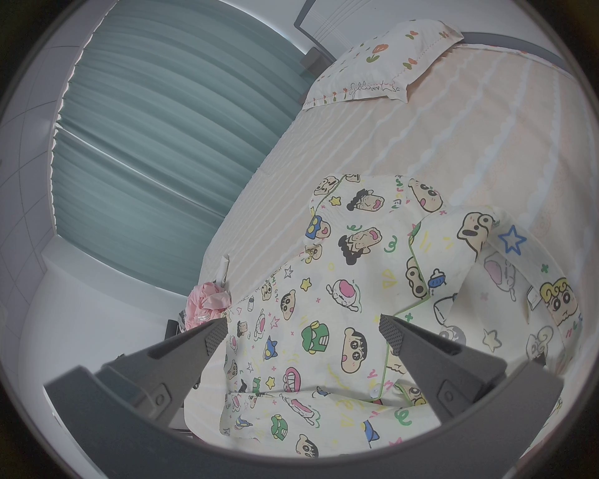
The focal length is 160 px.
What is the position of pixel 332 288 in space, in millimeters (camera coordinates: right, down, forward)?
(47, 70, 222)

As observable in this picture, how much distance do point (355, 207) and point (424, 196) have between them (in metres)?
0.102

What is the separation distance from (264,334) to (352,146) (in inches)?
17.55

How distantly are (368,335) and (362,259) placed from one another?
89 mm

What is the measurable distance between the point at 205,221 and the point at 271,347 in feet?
5.335

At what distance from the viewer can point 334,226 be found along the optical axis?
237 millimetres

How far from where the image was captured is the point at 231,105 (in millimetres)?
994

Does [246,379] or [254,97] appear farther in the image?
[254,97]

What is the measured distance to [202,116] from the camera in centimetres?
97.6

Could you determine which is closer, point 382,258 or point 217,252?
point 382,258

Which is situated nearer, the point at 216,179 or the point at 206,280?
the point at 206,280

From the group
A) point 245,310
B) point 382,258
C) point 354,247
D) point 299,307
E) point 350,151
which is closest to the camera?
point 382,258

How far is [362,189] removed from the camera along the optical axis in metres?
0.240

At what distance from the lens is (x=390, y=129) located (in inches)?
9.75

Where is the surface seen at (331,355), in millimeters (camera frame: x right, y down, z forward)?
(41, 146, 176)

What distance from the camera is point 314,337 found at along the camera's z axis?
20.8 cm

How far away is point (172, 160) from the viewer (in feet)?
3.624

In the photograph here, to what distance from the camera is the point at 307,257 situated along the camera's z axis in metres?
0.281

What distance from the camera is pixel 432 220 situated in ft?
0.435

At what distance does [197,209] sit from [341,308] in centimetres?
169.0

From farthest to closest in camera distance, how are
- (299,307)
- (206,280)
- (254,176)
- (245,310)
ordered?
(254,176) > (206,280) > (245,310) > (299,307)

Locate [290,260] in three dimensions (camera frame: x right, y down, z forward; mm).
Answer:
(-17, 41, 315)

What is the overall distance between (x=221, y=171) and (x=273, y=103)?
0.741 meters
